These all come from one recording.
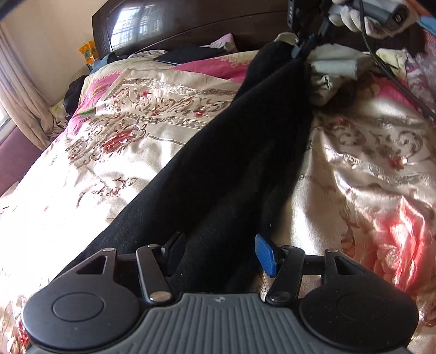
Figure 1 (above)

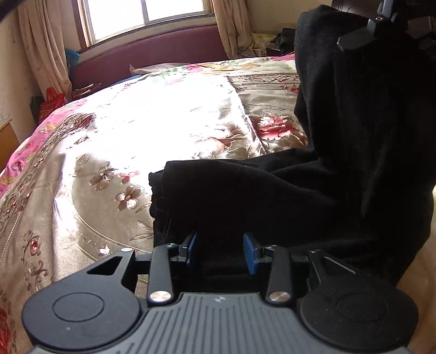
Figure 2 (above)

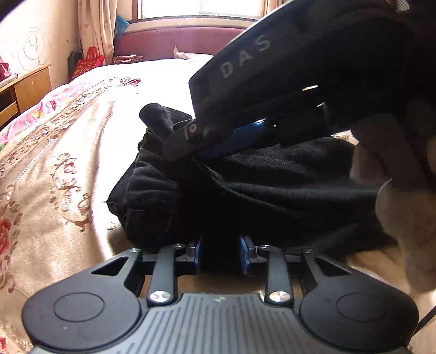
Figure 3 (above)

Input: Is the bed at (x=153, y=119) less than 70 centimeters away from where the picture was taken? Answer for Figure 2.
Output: Yep.
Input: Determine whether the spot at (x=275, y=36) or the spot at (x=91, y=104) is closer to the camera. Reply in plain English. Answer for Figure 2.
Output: Between the spot at (x=275, y=36) and the spot at (x=91, y=104), the one closer to the camera is the spot at (x=91, y=104).
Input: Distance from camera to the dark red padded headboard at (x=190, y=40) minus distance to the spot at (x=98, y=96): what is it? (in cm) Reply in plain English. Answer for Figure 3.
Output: The dark red padded headboard at (x=190, y=40) is more remote from the camera than the spot at (x=98, y=96) by 114.2 centimeters.
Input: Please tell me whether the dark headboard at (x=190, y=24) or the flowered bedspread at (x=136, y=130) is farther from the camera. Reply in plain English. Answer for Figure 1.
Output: Depth comparison of the dark headboard at (x=190, y=24) and the flowered bedspread at (x=136, y=130): the farther is the dark headboard.
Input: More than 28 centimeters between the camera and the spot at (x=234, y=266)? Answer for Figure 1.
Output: Nope.
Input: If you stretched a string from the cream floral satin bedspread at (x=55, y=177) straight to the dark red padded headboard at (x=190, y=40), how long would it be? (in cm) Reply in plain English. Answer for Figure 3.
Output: Measured point to point, the cream floral satin bedspread at (x=55, y=177) and the dark red padded headboard at (x=190, y=40) are 201.1 centimeters apart.
